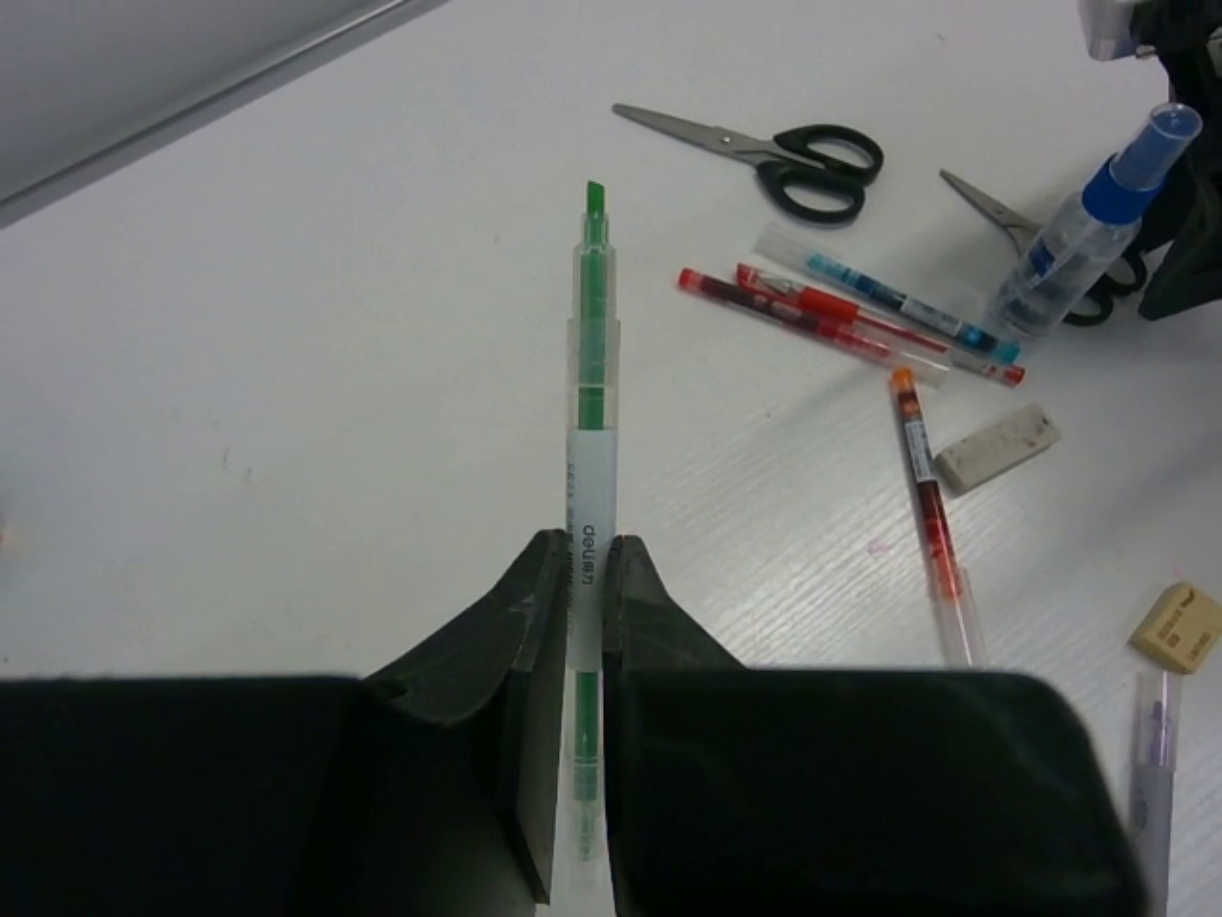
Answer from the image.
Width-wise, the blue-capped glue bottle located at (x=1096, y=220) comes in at 1 inch.
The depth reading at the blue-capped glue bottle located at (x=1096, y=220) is 11 inches.
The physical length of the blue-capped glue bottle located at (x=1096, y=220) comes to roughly 5 inches.
